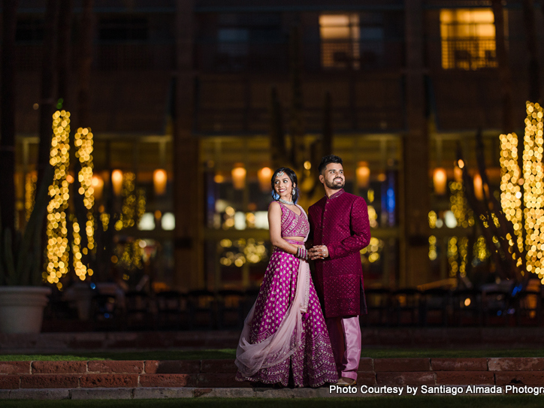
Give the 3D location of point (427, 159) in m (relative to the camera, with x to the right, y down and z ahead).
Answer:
(4.51, -1.29, 24.67)

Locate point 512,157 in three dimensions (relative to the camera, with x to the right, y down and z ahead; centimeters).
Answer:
(503, -97, 1773)

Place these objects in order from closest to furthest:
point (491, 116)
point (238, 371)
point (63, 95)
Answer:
1. point (238, 371)
2. point (63, 95)
3. point (491, 116)

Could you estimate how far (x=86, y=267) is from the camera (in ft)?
52.6

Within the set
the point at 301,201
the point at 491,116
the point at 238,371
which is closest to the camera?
the point at 238,371

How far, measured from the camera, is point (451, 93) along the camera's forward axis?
24479 millimetres

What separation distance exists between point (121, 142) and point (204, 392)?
19.7 metres

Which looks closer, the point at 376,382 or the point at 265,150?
the point at 376,382

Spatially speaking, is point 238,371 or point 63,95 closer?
point 238,371

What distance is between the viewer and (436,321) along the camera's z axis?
15.9 metres

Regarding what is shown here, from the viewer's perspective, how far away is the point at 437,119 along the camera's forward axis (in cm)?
2372

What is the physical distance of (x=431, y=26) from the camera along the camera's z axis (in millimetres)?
25575

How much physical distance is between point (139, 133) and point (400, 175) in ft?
25.5

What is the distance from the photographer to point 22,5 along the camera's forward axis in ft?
83.6

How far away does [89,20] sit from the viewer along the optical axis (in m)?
19.2

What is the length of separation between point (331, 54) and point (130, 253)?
8461mm

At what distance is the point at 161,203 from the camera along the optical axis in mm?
25263

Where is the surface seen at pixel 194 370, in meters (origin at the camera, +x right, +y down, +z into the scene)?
(-0.67, 1.44, 7.35)

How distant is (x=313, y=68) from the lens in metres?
25.6

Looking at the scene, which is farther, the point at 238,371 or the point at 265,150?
the point at 265,150

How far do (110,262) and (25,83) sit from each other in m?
10.7

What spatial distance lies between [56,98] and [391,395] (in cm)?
1461

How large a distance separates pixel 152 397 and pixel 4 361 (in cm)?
177
